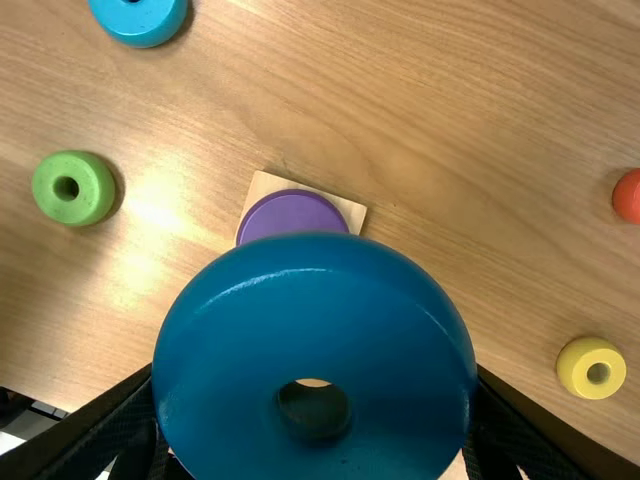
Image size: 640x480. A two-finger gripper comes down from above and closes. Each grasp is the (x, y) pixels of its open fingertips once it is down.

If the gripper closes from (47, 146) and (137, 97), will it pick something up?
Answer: No

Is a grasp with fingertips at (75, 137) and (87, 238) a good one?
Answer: Yes

